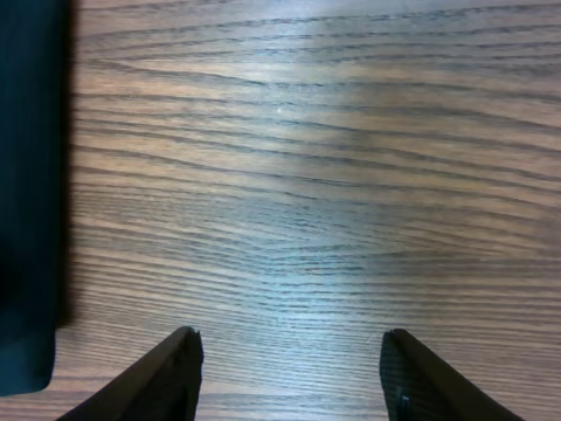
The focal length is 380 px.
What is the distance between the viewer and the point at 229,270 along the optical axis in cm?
17.7

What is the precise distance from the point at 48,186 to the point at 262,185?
0.09 metres

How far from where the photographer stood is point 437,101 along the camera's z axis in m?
0.13

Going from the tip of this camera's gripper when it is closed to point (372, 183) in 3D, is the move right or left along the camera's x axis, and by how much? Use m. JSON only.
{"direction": "right", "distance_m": 0.034}

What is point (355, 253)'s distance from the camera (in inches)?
6.42

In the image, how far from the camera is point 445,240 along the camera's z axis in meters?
0.15

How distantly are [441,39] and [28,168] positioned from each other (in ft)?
0.54

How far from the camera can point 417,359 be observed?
73 millimetres

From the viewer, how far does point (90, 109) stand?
0.16 meters

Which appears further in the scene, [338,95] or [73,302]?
[73,302]

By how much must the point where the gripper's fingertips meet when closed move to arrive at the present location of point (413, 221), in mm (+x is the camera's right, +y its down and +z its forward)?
(52, -30, 58)

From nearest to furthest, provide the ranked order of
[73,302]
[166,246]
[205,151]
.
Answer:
[205,151] → [166,246] → [73,302]

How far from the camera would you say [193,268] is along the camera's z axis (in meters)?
0.18

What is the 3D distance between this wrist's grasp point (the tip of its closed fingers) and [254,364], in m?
0.11

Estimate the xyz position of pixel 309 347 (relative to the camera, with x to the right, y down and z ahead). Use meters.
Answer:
(0.014, 0.068, 0.188)

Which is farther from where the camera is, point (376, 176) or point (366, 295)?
point (366, 295)

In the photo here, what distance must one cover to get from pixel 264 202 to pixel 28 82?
101 millimetres

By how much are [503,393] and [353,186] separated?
0.421 ft

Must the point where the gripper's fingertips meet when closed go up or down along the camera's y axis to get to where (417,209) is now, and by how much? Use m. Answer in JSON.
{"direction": "up", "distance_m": 0.035}

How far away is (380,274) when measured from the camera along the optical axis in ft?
0.54

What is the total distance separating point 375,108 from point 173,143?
8.2 centimetres

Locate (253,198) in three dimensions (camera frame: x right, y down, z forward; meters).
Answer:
(-0.011, -0.005, 0.161)

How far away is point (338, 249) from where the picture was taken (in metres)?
0.16

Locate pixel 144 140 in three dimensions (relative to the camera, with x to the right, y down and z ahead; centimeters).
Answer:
(-5.7, -2.9, 15.9)

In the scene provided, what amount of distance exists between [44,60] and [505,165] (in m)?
0.18

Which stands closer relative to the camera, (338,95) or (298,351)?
(338,95)

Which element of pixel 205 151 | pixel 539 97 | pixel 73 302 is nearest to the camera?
pixel 539 97
